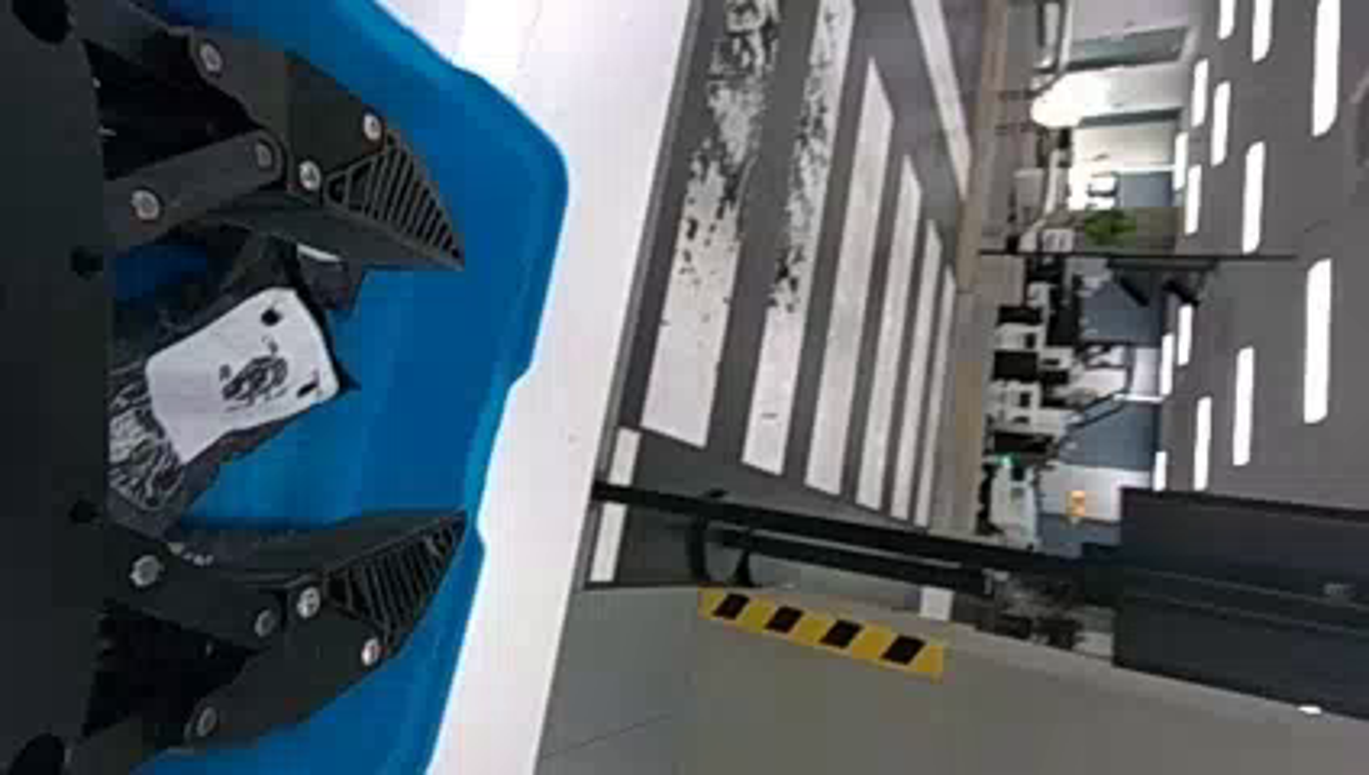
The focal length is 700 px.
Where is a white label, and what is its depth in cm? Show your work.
Position in the image: (243, 372)
Edges: (213, 324), (262, 422)
Size in the image = sqrt((262 - 213)**2 + (422 - 324)**2) = 110 px
Physical size ~ 4.3 cm
Depth = focal length * physical size / size in the image = 700 * 4.3 / 110 = 27.4 cm
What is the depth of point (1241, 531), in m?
1.225
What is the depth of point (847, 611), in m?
2.294
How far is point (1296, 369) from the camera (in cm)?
547.7
